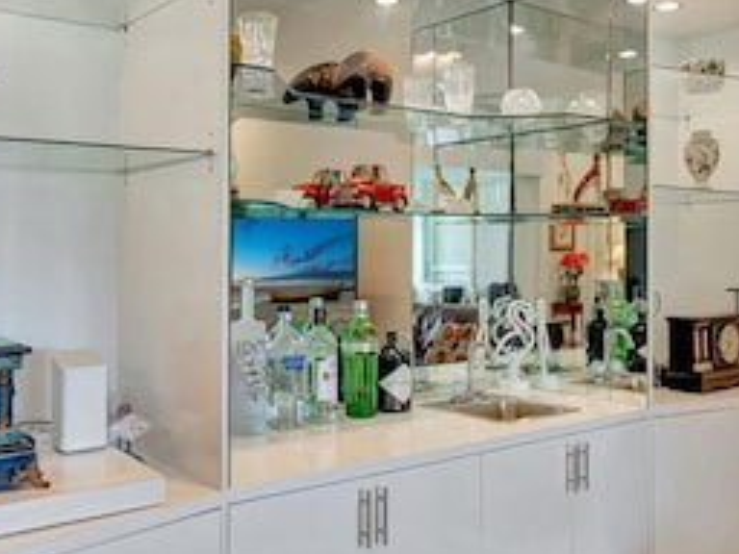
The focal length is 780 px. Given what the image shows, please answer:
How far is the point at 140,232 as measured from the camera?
2.07m

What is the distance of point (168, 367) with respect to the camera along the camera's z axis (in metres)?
1.97

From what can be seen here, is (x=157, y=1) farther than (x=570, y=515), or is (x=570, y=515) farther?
(x=570, y=515)

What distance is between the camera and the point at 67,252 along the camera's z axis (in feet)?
6.86

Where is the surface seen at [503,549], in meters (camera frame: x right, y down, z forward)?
(0.39, 0.79, 2.32)

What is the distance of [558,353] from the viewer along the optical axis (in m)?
3.40

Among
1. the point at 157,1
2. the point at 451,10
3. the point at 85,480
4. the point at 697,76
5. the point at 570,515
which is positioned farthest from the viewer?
the point at 697,76

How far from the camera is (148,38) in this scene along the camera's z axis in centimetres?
203

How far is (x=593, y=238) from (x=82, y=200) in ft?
6.82

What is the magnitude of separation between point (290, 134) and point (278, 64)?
0.78 feet

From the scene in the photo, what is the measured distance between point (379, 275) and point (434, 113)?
0.61 meters

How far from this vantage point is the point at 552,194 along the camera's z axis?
3.24 metres

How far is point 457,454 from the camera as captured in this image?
220 centimetres

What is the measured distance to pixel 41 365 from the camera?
6.77 feet

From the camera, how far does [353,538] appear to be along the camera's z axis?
1.99 metres

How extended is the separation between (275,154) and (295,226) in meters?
0.25

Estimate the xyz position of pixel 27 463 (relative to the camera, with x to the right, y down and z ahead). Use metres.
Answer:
(-0.73, 0.39, 1.63)

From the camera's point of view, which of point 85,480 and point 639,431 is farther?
point 639,431

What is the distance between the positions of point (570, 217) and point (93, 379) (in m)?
2.08

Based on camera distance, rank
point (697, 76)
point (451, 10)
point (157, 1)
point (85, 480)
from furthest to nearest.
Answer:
1. point (697, 76)
2. point (451, 10)
3. point (157, 1)
4. point (85, 480)

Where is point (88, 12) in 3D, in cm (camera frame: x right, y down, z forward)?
(-78, -73, 210)

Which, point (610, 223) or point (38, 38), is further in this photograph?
point (610, 223)

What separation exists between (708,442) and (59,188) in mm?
2414
